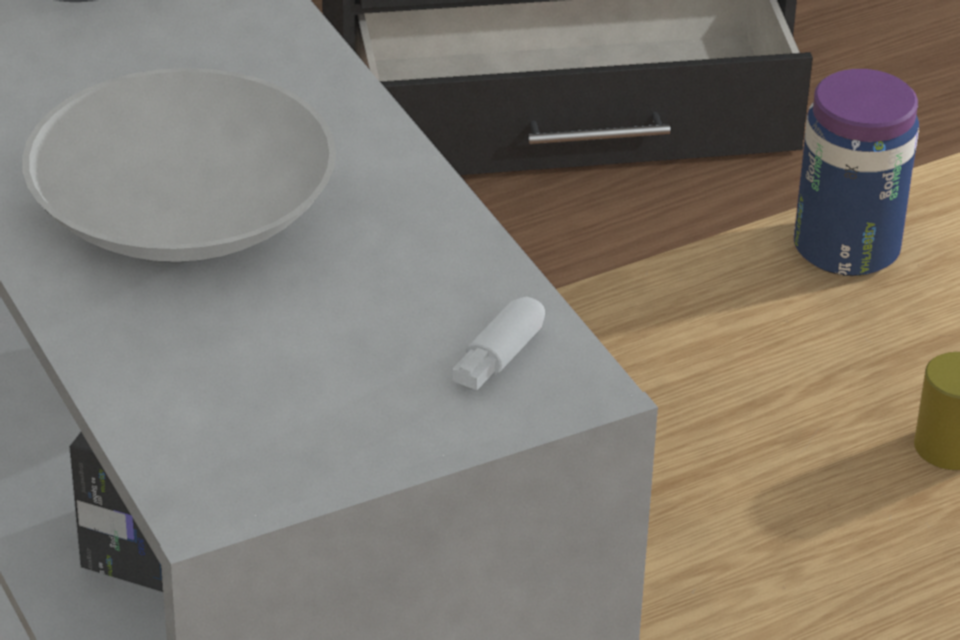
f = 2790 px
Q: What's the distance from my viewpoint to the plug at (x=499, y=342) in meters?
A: 1.15 metres.
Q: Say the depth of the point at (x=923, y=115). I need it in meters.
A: 3.37 metres.
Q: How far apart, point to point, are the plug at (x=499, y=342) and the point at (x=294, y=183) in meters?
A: 0.14 metres.
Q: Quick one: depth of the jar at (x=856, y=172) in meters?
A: 1.89 metres.
